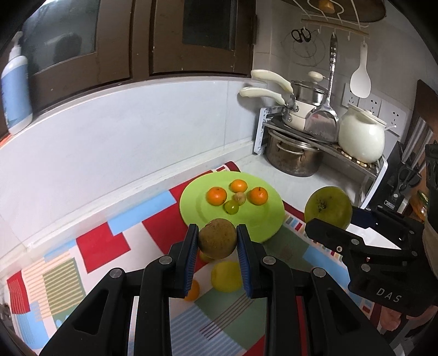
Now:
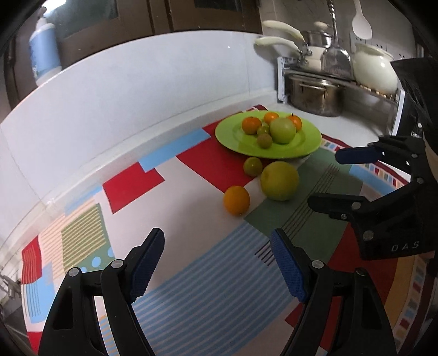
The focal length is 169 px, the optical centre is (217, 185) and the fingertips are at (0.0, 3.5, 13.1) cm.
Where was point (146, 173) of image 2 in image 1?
[114, 237]
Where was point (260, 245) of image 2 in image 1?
[204, 325]
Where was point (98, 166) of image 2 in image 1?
[72, 222]
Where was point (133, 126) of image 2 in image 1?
[105, 184]
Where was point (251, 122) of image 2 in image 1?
[216, 195]
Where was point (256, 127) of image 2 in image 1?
[221, 201]
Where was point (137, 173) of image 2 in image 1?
[106, 234]
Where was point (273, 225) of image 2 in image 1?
[217, 310]
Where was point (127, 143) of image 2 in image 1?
[98, 202]
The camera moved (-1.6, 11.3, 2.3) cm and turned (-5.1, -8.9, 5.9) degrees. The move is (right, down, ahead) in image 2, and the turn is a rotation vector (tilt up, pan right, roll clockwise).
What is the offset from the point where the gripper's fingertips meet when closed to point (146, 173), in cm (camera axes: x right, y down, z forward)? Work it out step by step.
Match in image 1: (114, 237)
Lens distortion: too large to triangulate
Depth ≈ 28.5 cm
Right of the camera ≈ -12.8 cm
Down from the camera ≈ -2.2 cm
Offset = (right, down, depth) − fingertips = (-12.8, -2.2, 28.5) − (0.0, 3.5, 13.1) = (-12.8, -5.7, 15.4) cm
Would the fingertips close on that exact spot? no
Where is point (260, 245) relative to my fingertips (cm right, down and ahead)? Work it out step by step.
Match in image 1: (204, 325)
Lens distortion: too large to triangulate
Depth ≈ 16.6 cm
Right of the camera ≈ 4.6 cm
Down from the camera ≈ 6.3 cm
Offset = (right, down, depth) − fingertips = (4.6, 6.3, 16.6) − (0.0, 3.5, 13.1) = (4.6, 2.8, 3.5) cm
Would the fingertips close on that exact spot? no
